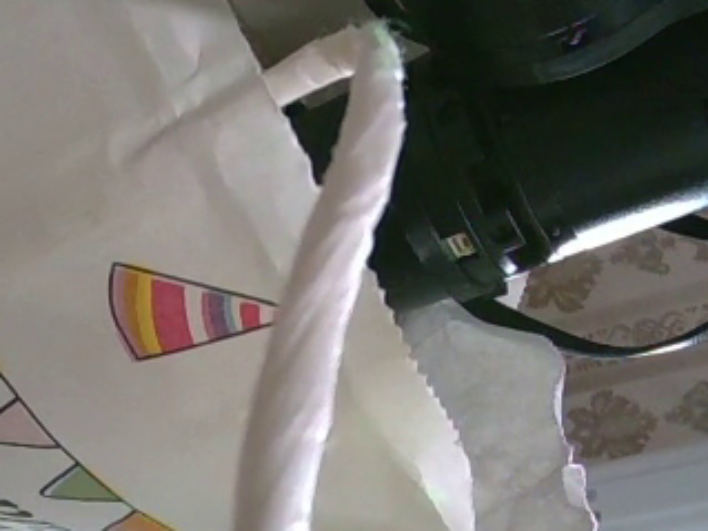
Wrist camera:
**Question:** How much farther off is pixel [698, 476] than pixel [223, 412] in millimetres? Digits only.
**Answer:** 295

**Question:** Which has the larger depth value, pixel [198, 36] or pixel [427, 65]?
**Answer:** pixel [427, 65]

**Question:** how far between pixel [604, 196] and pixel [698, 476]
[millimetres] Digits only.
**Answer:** 273

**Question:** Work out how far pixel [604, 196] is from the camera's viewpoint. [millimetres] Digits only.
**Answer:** 184

